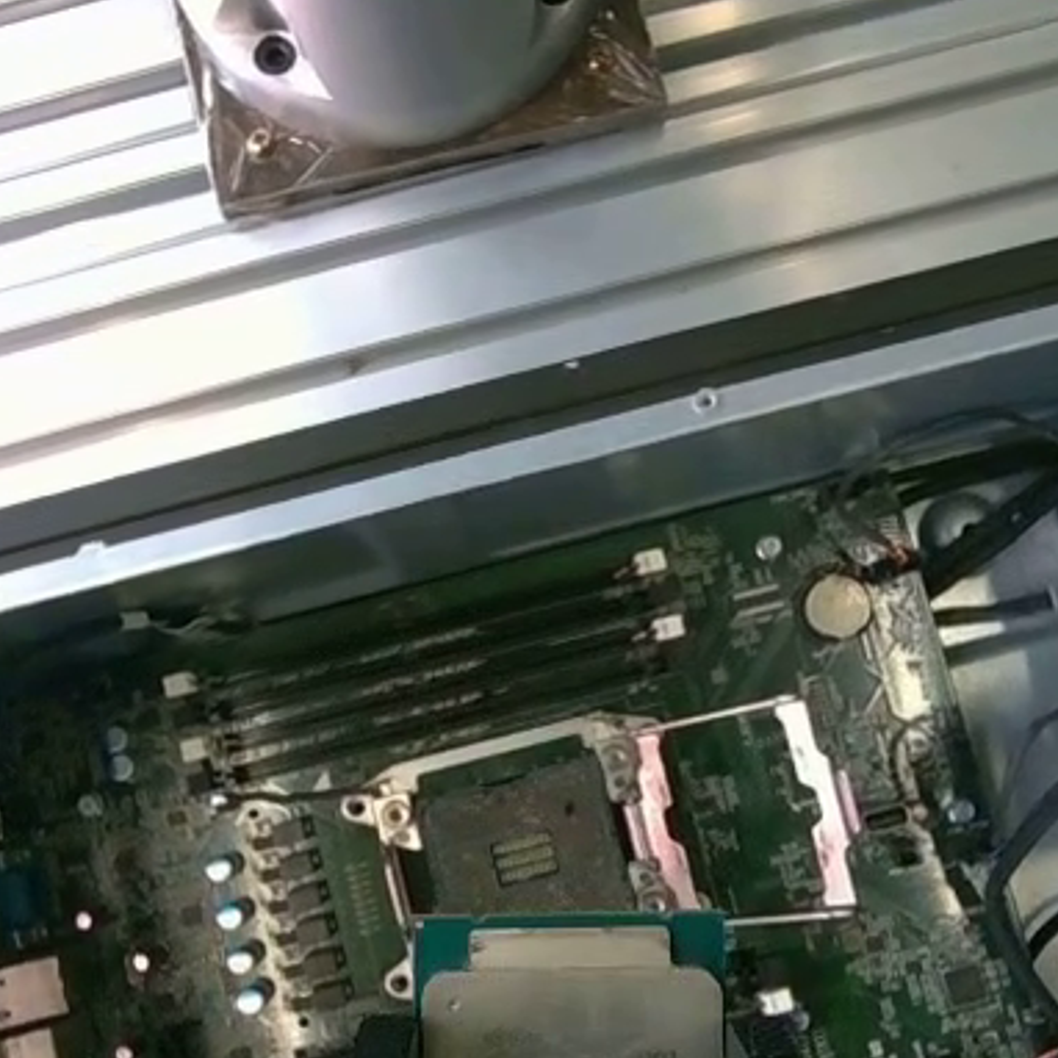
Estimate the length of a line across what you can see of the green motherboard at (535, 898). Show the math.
Real span ≈ 28.3 cm
Edges: (69, 986), (983, 814)
Span in the image = √((983 − 69)² + (986 − 814)²) = 930 px
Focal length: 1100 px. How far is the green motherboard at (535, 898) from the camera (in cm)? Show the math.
Depth = focal length × real span ÷ span in the image = 1100 × 28.3 ÷ 930 = 33.5 cm
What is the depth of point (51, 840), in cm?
34.4
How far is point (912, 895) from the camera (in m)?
0.34
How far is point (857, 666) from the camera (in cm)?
34.3
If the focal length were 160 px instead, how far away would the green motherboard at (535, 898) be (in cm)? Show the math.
Depth = focal length × real span ÷ span in the image = 160 × 28.3 ÷ 930 = 4.9 cm
